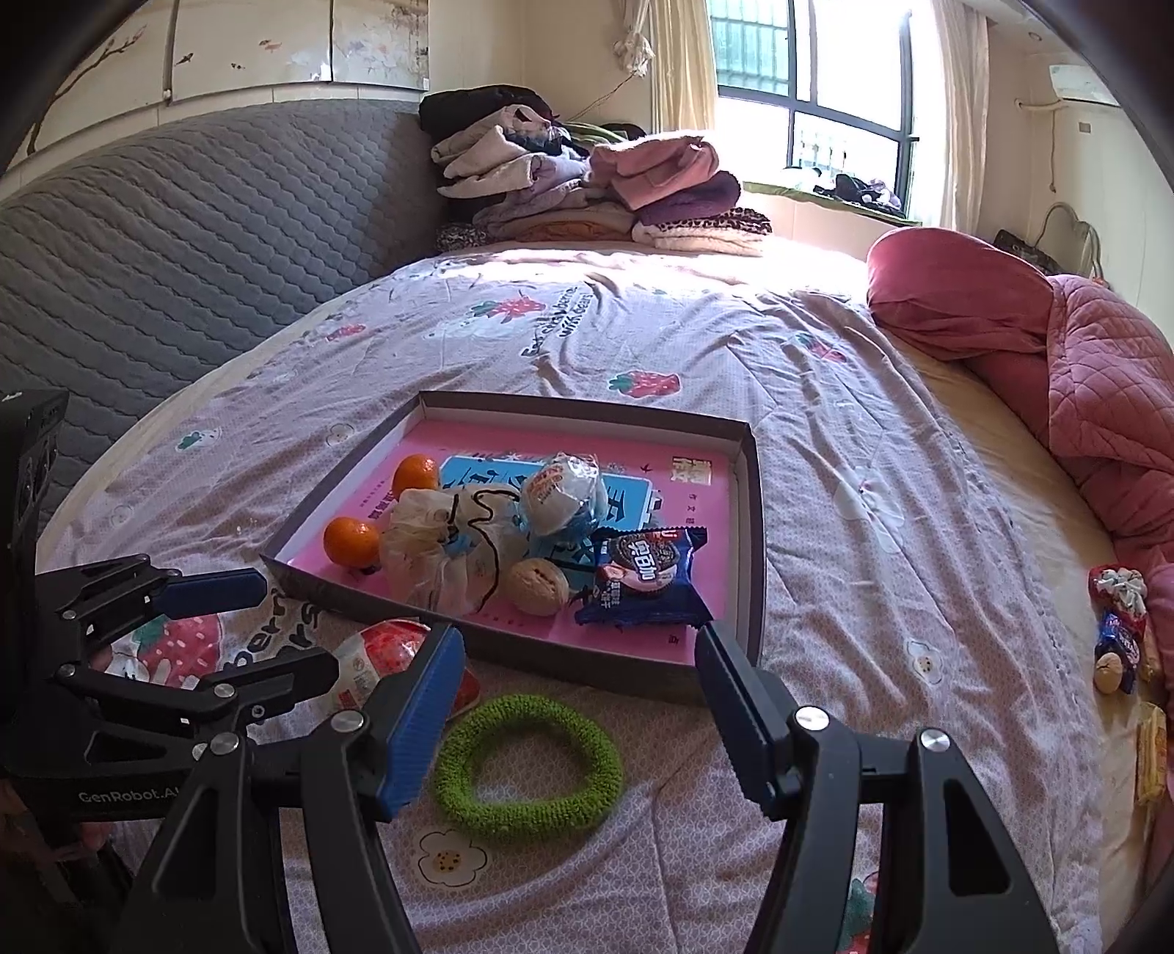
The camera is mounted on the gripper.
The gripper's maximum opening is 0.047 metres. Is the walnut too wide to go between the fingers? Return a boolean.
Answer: False
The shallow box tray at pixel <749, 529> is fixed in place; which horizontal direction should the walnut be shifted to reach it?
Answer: Right
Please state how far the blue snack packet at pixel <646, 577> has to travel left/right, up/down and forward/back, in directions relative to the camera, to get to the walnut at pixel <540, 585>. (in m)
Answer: Left 0.054 metres, down 0.005 metres and forward 0.003 metres
